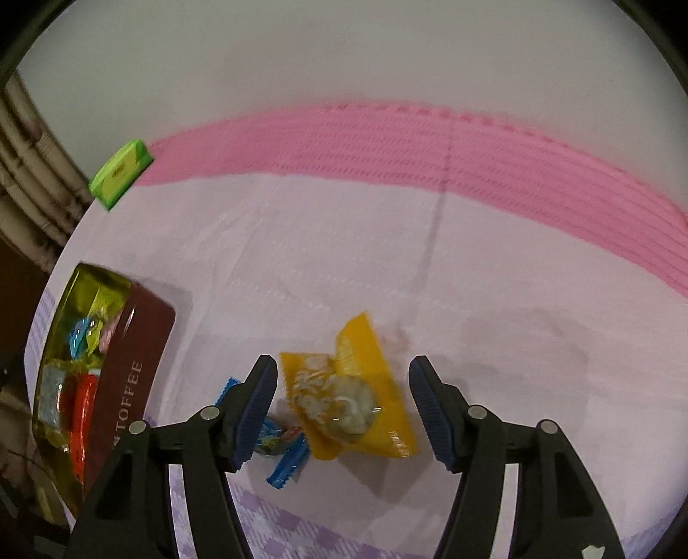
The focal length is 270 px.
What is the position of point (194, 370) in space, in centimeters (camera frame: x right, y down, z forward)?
(-10.5, 5.6, 16.1)

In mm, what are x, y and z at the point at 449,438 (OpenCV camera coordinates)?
(33, 45, 67)

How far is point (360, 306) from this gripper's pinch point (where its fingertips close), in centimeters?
4.3

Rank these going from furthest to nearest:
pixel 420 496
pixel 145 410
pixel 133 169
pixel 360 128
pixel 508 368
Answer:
pixel 133 169 → pixel 360 128 → pixel 145 410 → pixel 508 368 → pixel 420 496

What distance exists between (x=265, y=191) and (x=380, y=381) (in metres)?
0.199

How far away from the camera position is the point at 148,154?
0.342 meters

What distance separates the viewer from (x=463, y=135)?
0.220 metres

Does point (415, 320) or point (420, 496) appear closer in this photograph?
point (420, 496)

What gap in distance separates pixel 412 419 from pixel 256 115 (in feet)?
1.366

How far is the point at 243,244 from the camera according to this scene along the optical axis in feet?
0.666

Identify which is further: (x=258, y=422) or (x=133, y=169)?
(x=133, y=169)

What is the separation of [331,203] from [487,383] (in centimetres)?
17.2

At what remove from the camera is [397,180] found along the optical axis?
0.674 ft

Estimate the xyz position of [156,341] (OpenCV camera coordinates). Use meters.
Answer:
(-0.144, 0.039, 0.166)

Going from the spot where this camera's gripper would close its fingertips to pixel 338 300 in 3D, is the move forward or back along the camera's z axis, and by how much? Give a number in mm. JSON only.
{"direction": "forward", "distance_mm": 37}

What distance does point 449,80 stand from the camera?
0.203 metres

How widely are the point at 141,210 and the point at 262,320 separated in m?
0.285

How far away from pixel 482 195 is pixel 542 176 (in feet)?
0.272

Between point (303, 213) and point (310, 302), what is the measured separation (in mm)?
79

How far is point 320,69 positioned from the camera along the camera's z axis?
23.7cm

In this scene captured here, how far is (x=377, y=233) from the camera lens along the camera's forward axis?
18.4 centimetres

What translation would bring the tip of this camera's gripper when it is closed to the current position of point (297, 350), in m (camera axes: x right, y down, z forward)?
(-0.028, -0.001, 0.027)

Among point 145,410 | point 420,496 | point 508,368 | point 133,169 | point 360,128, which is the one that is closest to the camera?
point 420,496

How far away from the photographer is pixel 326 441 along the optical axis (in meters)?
0.111

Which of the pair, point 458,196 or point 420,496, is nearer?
point 420,496

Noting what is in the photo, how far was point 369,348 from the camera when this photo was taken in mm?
115

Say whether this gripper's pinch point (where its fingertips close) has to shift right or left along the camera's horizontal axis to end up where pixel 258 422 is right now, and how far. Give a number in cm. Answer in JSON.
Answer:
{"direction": "left", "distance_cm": 3.2}
